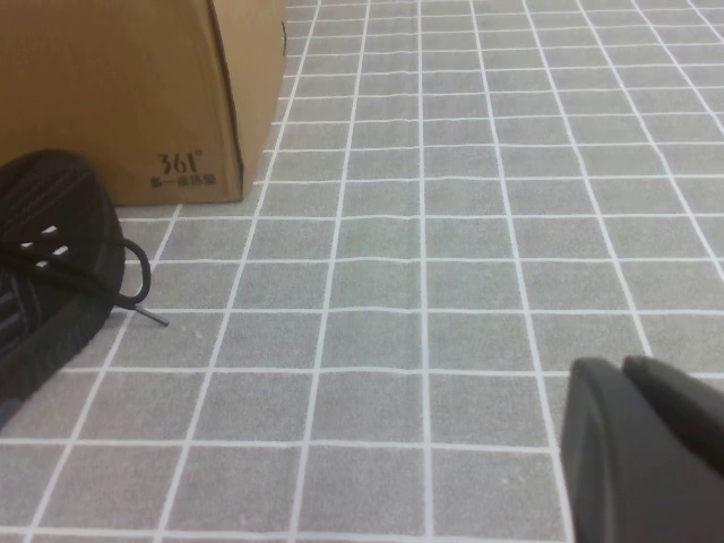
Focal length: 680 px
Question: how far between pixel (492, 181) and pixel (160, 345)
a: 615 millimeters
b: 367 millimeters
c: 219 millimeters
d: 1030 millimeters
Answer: c: 219 millimeters

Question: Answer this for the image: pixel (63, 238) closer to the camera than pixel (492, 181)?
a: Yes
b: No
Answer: a: Yes

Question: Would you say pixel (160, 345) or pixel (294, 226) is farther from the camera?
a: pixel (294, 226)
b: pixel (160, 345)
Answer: a: pixel (294, 226)

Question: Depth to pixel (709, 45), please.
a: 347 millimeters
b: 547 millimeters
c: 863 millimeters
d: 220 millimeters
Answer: b: 547 millimeters

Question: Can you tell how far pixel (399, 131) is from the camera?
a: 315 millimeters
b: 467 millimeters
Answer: b: 467 millimeters

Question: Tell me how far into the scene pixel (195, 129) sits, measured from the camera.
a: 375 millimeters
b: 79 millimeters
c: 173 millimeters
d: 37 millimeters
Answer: a: 375 millimeters

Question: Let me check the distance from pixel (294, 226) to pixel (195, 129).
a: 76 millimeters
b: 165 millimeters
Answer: a: 76 millimeters

